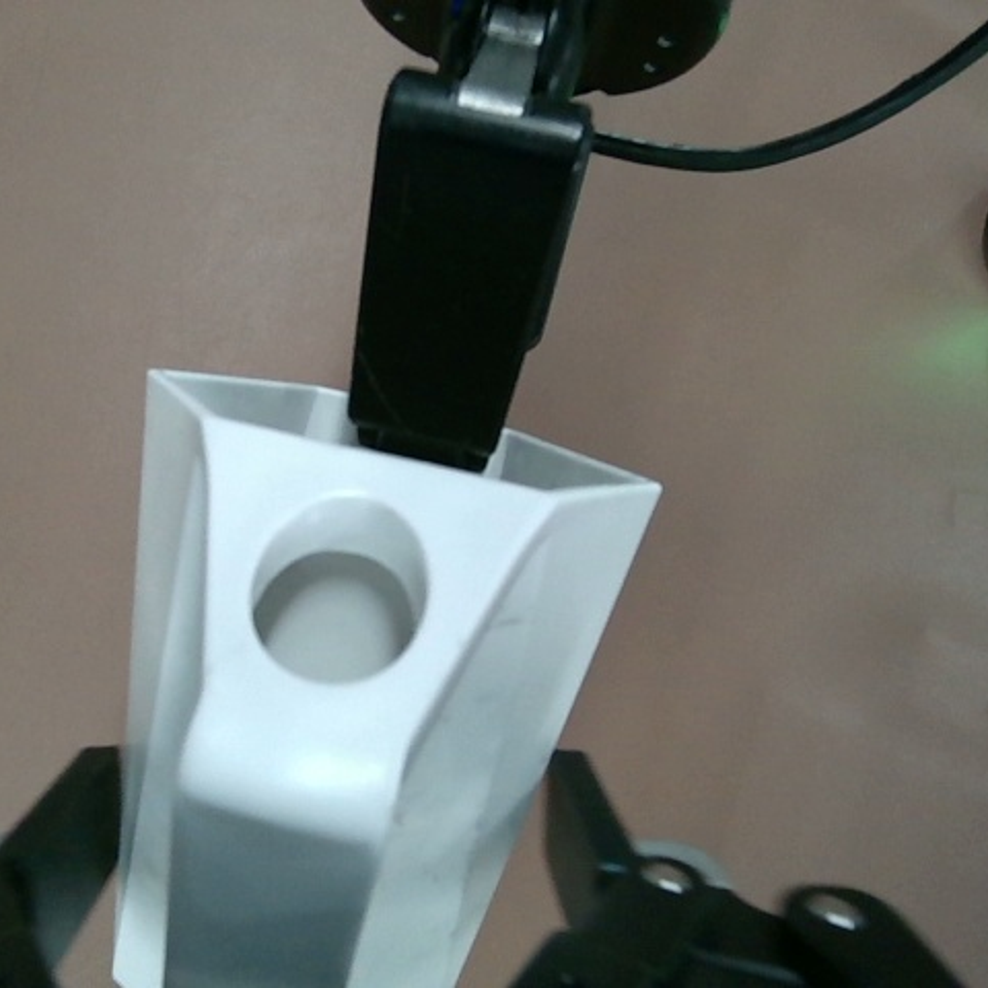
Where does the cup @ (359, 721) sit laterally compared with the fingertips?
0.8 cm right
Please tell me if, in the camera image, the end effector must shift up or down to be aimed at the cup @ (359, 721).
Up
